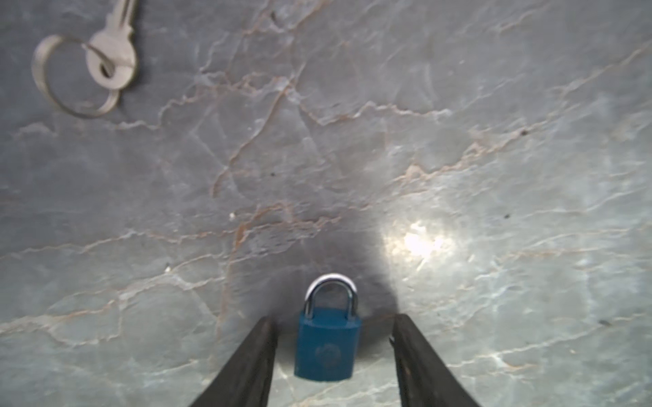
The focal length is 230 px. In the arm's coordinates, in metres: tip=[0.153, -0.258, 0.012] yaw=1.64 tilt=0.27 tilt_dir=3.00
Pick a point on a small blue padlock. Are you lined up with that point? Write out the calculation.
Small blue padlock: at (326, 343)
Spot straight below the gripper: (328, 332)
Offset right in the picture ≈ -0.001 m
Offset up in the picture ≈ 0.000 m
Picture right, in the arm's axes = (cos(yaw), sin(yaw)) = (cos(1.64), sin(1.64)) = (-0.069, 0.998)
Picture up, in the arm's axes = (-sin(yaw), cos(yaw)) = (-0.998, -0.069)
Move = offset right · picture right + offset up · picture up = -0.001 · (-0.069, 0.998) + 0.000 · (-0.998, -0.069) = (0.000, -0.001) m
Goal = tip + move = (0.153, -0.258) + (0.000, -0.001) = (0.153, -0.259) m
Distance to move = √(0.000² + (-0.001)²) = 0.001 m
Lined up (within 0.02 m)? 0.001 < 0.02, so yes
